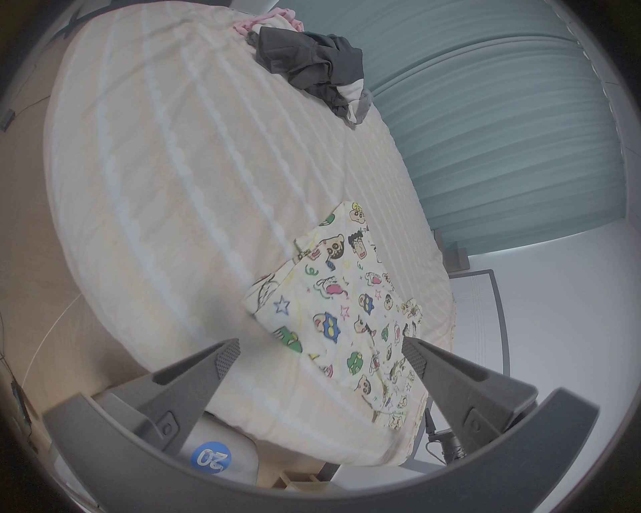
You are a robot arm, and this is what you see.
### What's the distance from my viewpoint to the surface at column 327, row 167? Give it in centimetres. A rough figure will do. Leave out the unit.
35

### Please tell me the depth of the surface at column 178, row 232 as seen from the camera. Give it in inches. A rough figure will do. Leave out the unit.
6

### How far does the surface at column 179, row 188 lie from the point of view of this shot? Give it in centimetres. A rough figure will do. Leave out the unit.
15

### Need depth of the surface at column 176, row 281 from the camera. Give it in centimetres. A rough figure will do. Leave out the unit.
14

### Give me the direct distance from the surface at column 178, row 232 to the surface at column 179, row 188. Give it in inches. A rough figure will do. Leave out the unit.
2

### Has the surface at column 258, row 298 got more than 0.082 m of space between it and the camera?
Yes.

